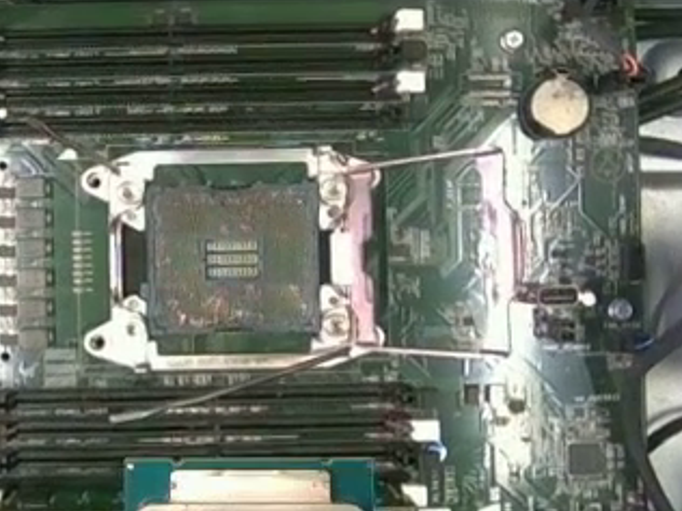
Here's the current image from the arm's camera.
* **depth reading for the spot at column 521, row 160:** 31.2cm
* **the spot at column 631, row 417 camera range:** 30.6cm
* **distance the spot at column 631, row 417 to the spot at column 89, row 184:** 20.1cm
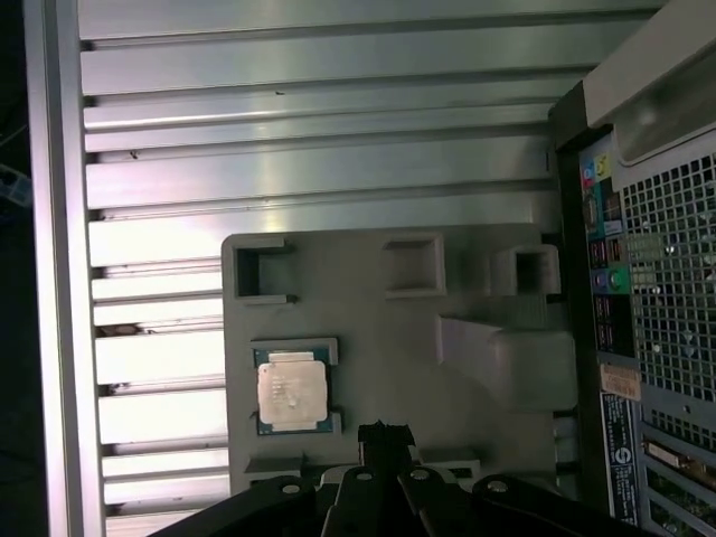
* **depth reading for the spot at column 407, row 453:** 13.7cm
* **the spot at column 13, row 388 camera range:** 108.5cm
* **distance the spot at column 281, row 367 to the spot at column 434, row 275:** 11.1cm
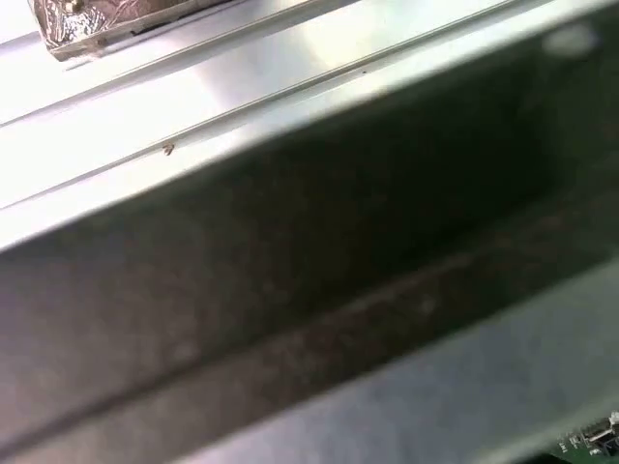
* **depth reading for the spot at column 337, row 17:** 20.0cm
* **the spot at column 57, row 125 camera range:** 19.3cm
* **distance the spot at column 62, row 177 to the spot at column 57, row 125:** 2.7cm
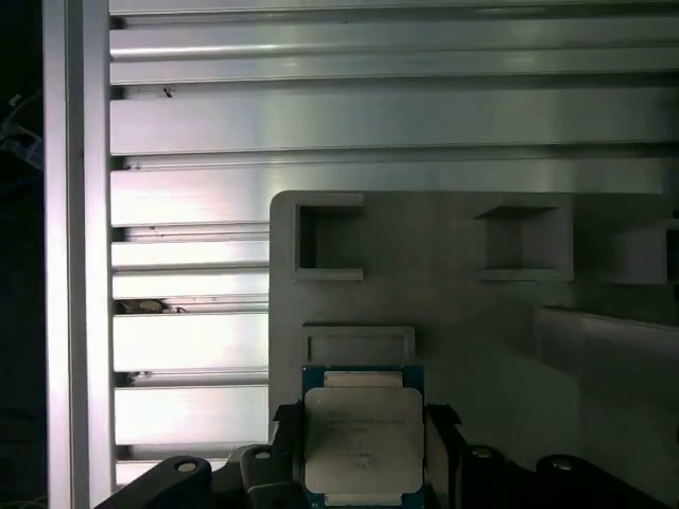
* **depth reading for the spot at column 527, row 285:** 22.4cm
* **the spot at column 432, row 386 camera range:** 22.3cm
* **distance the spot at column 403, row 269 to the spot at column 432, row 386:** 6.4cm
